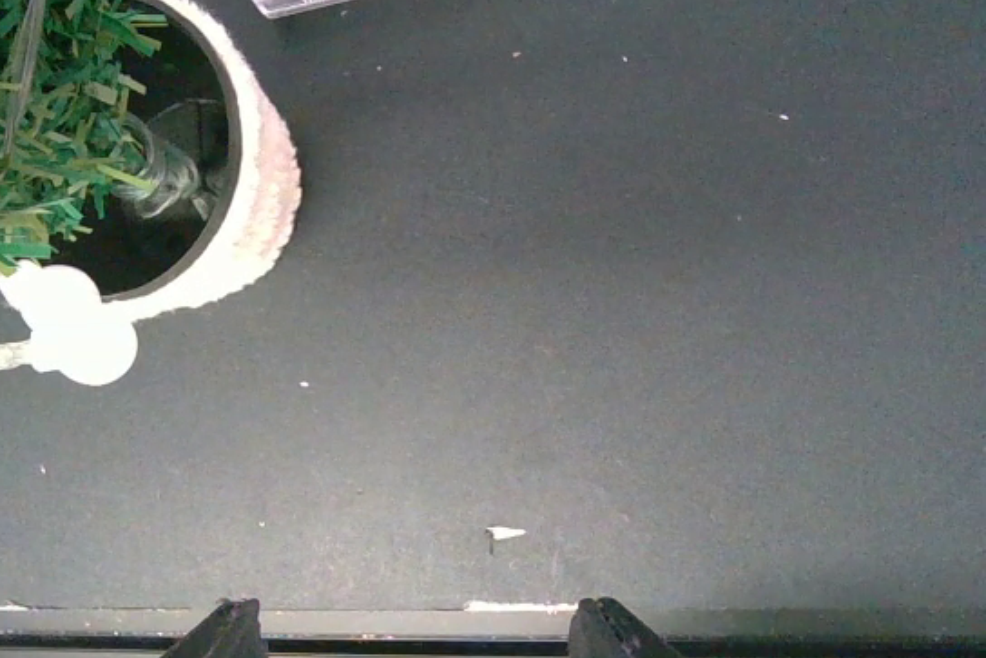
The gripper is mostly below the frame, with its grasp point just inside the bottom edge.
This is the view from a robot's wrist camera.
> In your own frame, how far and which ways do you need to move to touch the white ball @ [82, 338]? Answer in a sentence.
The move is 6.2 centimetres to the left, 2.3 centimetres up and 4.9 centimetres forward.
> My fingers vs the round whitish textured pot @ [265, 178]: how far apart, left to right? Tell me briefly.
Estimate: 4.8 centimetres to the left.
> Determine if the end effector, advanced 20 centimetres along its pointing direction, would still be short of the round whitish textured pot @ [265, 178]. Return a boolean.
False
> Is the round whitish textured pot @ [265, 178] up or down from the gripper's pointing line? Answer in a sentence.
In the gripper's own frame, pointing straight at the round whitish textured pot @ [265, 178] requires the gripper to move up.
